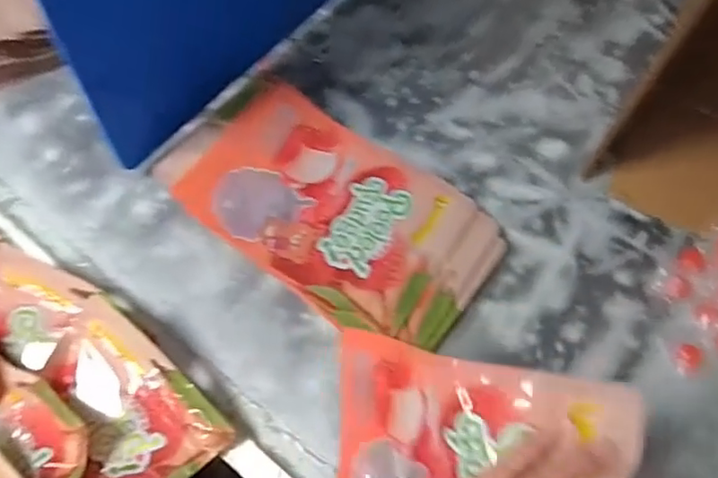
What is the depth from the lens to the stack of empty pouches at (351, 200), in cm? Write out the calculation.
Edges: (194, 133), (458, 321)
Real size parallel to the image plane ≈ 29.8 cm
Size in the image = √((458 - 194)² + (321 - 133)²) = 324 px
Focal length ≈ 590 px
Depth = focal length · real size / size in the image = 590 · 29.8 / 324 = 54.3 cm
